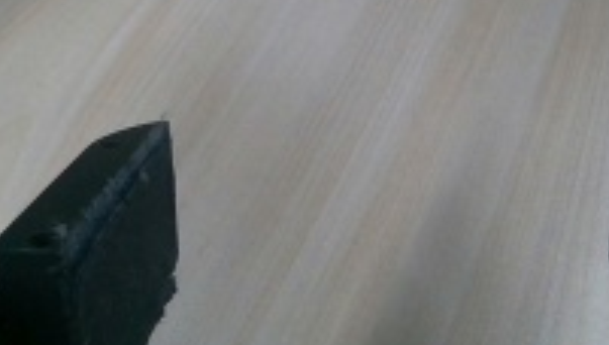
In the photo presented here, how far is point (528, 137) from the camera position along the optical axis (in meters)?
0.18

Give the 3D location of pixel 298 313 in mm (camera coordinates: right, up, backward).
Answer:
(-1, -34, -162)

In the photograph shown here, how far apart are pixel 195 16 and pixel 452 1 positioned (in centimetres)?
8.1

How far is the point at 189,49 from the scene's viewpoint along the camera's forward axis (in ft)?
0.65

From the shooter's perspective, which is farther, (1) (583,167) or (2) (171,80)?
(2) (171,80)

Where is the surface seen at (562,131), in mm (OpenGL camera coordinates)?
(72, 11, -180)

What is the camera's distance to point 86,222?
0.07 meters

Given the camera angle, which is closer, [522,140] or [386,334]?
[386,334]

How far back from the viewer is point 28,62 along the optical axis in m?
0.20

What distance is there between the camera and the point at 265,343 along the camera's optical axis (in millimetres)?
160

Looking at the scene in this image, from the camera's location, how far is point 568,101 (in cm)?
18.4

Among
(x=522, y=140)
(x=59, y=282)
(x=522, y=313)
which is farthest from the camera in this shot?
(x=522, y=140)

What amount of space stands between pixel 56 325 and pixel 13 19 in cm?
16.4

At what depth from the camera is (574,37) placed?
0.635ft

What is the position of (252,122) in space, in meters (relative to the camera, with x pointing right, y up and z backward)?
(-0.014, 0.014, -0.187)

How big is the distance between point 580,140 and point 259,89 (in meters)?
0.09

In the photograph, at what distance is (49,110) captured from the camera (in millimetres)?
192

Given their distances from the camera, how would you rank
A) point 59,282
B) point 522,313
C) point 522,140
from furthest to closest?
1. point 522,140
2. point 522,313
3. point 59,282

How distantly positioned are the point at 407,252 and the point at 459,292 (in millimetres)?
16

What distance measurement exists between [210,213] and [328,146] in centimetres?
3.7

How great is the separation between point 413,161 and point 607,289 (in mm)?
58

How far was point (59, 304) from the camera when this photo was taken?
0.07 m

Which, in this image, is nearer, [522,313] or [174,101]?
[522,313]
